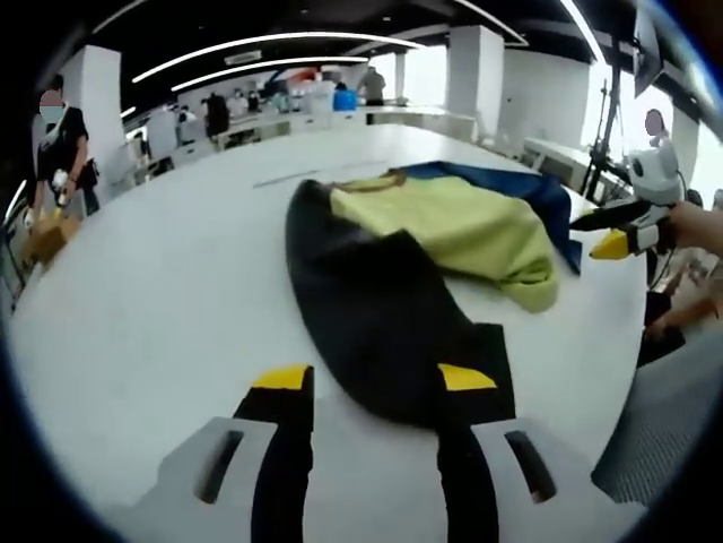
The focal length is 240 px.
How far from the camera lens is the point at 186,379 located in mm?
131

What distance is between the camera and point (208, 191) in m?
0.408

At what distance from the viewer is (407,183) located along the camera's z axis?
1.211 ft

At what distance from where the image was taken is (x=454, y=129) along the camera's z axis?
275.4cm

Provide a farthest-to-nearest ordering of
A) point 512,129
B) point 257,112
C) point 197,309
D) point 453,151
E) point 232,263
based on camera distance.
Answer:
point 257,112
point 512,129
point 453,151
point 232,263
point 197,309

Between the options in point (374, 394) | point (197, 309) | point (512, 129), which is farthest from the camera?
point (512, 129)

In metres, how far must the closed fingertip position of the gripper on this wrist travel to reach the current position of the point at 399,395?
0.030

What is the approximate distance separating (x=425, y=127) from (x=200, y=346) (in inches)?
124.31

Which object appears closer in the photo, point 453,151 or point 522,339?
point 522,339

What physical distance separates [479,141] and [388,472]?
3801 mm

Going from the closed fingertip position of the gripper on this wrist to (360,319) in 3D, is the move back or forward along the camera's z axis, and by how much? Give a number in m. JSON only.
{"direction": "forward", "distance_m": 0.042}

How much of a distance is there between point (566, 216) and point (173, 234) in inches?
22.67

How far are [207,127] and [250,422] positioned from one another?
2.346 metres

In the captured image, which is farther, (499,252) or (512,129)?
(512,129)

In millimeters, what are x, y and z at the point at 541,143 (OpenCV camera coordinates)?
(1568, -1149, 1575)

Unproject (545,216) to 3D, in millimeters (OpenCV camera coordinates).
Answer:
(243, -72, 267)

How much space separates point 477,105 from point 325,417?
420.4 centimetres

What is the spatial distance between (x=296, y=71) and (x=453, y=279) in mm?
6201

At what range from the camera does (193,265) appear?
22.6 centimetres

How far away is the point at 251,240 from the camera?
0.856 feet

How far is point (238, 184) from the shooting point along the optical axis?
41.7cm

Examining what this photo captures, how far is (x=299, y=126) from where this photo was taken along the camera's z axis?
191.0 centimetres

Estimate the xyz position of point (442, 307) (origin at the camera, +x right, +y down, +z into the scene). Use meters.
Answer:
(0.054, 0.030, 0.178)

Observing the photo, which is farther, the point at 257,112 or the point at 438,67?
the point at 257,112

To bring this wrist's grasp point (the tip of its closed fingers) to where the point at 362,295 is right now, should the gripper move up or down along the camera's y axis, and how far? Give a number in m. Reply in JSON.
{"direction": "up", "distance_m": 0.029}

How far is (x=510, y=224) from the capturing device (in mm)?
187

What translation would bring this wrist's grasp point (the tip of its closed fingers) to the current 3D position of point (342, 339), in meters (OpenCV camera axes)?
(-0.017, -0.002, 0.032)
